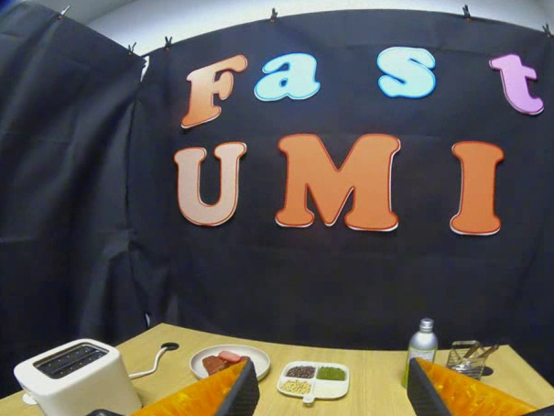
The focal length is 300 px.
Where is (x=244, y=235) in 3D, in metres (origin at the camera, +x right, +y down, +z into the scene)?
(-0.112, 0.105, 1.003)

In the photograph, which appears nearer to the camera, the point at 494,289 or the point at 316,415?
the point at 316,415

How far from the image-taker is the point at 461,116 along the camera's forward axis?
0.781m

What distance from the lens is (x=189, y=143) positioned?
1.142 m

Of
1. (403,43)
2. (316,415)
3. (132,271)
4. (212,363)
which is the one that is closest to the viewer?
(316,415)

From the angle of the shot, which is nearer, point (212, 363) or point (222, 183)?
point (212, 363)

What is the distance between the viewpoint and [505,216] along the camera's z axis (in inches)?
27.64

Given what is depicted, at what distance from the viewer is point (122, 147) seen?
49.67 inches

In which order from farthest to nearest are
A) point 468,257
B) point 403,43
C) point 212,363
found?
1. point 403,43
2. point 468,257
3. point 212,363

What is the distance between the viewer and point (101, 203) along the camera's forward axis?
114.7cm

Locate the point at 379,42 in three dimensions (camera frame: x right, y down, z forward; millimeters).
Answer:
(338, -726, 918)

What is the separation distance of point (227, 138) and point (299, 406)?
38.09 inches

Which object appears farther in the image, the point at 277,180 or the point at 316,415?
the point at 277,180

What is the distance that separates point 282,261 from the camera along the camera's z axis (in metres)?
0.942

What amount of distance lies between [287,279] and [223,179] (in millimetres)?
451

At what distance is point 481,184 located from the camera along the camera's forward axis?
736 mm

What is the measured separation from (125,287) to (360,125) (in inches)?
45.73

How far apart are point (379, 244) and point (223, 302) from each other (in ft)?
1.989

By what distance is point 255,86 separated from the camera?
1.060 meters

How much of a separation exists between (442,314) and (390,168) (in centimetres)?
53.1

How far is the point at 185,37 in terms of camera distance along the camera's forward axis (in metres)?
1.335

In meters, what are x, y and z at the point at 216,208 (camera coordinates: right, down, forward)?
(-0.216, -0.002, 1.060)

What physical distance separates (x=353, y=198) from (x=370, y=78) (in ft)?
1.597
